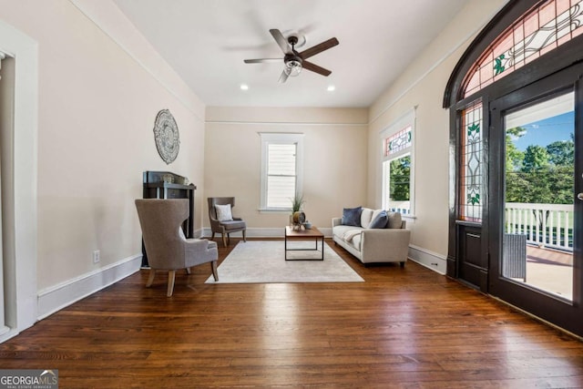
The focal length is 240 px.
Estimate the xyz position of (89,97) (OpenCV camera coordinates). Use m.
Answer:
(-2.07, -1.00, 2.51)

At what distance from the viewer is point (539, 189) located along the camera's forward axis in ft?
7.11

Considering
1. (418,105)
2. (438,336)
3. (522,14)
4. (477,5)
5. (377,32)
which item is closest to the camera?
(438,336)

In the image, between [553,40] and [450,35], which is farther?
[450,35]

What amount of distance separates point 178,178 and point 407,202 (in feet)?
13.4

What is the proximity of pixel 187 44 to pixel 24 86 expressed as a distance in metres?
2.29

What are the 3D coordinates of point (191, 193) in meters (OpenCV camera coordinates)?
(-1.95, -0.02, 4.77)

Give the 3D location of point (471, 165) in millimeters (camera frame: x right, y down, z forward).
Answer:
(2117, -343, 2873)

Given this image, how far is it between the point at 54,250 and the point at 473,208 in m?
4.28

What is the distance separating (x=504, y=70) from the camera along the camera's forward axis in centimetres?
248

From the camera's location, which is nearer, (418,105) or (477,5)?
(477,5)

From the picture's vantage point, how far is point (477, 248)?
2.70 metres

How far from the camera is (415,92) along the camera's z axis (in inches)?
157

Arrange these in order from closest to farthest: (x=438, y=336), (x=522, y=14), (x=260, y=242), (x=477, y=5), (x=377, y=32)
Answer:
(x=438, y=336) < (x=522, y=14) < (x=477, y=5) < (x=377, y=32) < (x=260, y=242)

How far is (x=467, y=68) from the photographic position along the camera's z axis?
2883 millimetres

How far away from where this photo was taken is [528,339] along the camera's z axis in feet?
5.76

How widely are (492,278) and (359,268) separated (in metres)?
1.52

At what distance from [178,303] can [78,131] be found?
6.33 ft

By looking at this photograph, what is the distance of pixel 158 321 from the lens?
1.98 meters

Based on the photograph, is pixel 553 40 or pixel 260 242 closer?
pixel 553 40

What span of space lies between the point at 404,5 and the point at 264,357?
146 inches

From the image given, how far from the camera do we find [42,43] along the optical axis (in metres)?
2.01

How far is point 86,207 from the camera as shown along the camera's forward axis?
2500 millimetres
